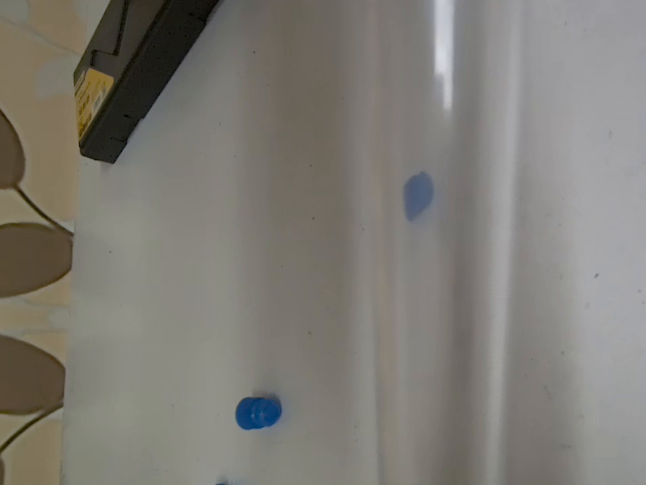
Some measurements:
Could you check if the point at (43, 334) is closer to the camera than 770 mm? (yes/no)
yes

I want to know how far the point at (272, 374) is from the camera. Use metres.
0.258 m

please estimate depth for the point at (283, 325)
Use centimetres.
25.6 cm

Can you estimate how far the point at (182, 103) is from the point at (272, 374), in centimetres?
22.2 cm

